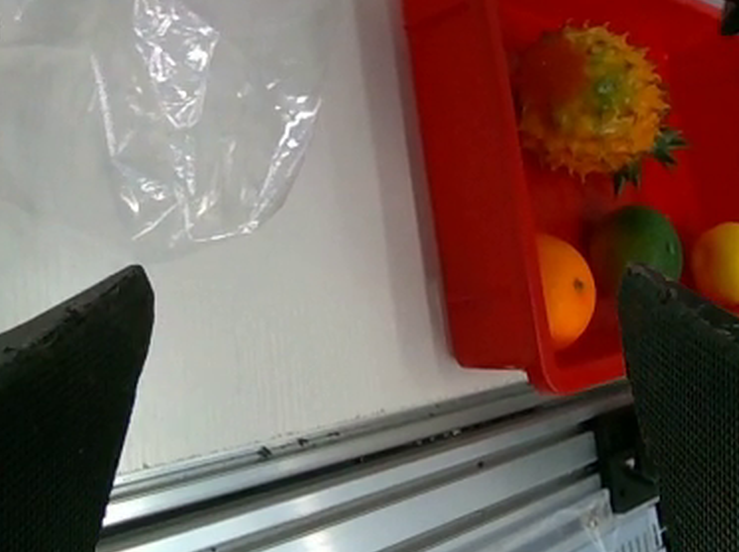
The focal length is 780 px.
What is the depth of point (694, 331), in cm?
11.2
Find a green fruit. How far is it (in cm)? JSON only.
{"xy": [633, 236], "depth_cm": 57.6}
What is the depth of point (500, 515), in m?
0.474
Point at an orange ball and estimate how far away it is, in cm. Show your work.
Position in the image: (563, 268)
Edges: (562, 241), (577, 339)
Apparent size = sqrt((577 - 562)**2 + (339 - 241)**2) = 99 px
True size ~ 5.8 cm
Distance from the camera = focal length * true size / apparent size = 780 * 5.8 / 99 = 45.7 cm
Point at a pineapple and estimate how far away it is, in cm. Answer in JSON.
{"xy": [593, 107], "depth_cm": 49.4}
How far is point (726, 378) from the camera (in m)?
0.102
